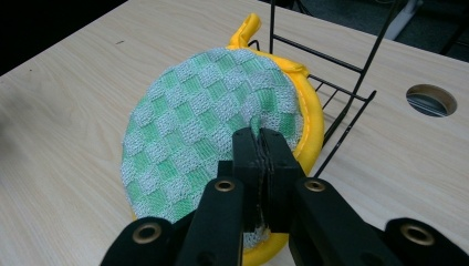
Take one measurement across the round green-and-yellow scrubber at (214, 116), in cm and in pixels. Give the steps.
Actual size: about 12.4 cm
Endpoints: (122, 151), (308, 82)
Size in the image = sqrt((308 - 122)^2 + (151 - 82)^2) = 198 px
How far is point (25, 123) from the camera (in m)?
0.331
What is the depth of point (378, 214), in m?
0.214
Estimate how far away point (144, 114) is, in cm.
14.9
